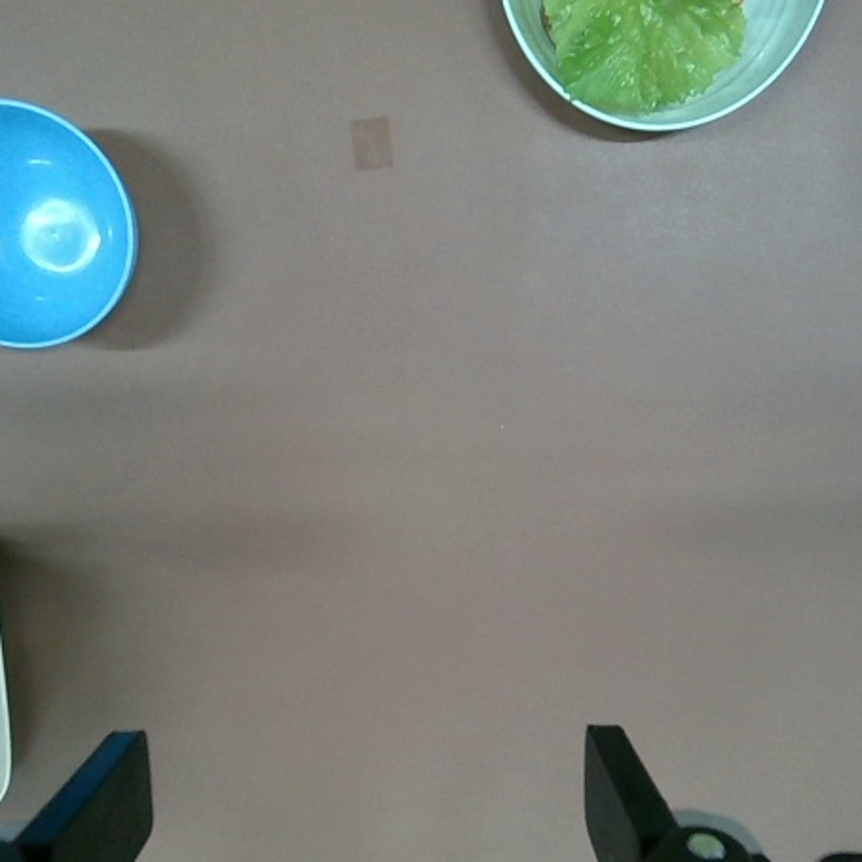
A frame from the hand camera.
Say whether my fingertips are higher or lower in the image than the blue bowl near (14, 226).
In the image, the fingertips appear lower than the blue bowl near (14, 226).
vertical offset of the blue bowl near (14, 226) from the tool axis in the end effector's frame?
The blue bowl near (14, 226) is 18.5 centimetres up.
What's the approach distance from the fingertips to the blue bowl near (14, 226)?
Approx. 31.2 centimetres.
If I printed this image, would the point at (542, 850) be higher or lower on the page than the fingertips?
In the image, the point at (542, 850) appears lower than the fingertips.
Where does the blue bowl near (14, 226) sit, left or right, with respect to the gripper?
Should be left.
